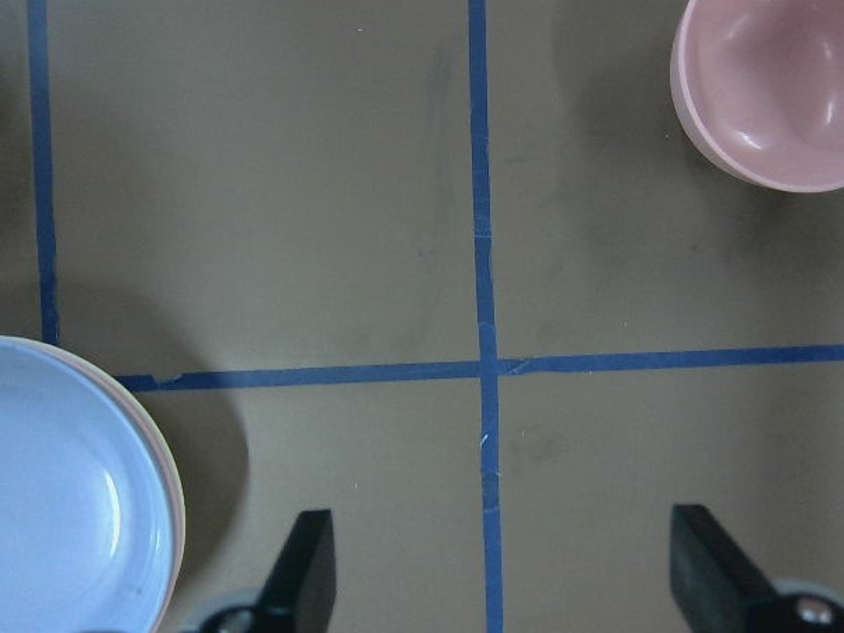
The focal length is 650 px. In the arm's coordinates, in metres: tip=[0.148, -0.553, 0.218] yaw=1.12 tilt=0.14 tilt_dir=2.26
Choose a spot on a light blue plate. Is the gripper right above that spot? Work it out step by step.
Light blue plate: pixel (87, 559)
Spot straight below the gripper: (450, 402)
Error right in the picture ≈ -0.205 m
Error up in the picture ≈ -0.081 m
Picture right, in the arm's axes = (cos(yaw), sin(yaw)) = (cos(1.12), sin(1.12)) = (0.436, 0.900)
Picture up, in the arm's axes = (-sin(yaw), cos(yaw)) = (-0.900, 0.436)
Move = error right · picture right + error up · picture up = -0.205 · (0.436, 0.900) + (-0.081) · (-0.900, 0.436) = (-0.016, -0.220) m
New position = tip + move = (0.148, -0.553) + (-0.016, -0.220) = (0.132, -0.773) m
Length of the move = √((-0.016)² + (-0.220)²) = 0.221 m
Lined up (within 0.02 m)? 0.221 ≥ 0.02, so no
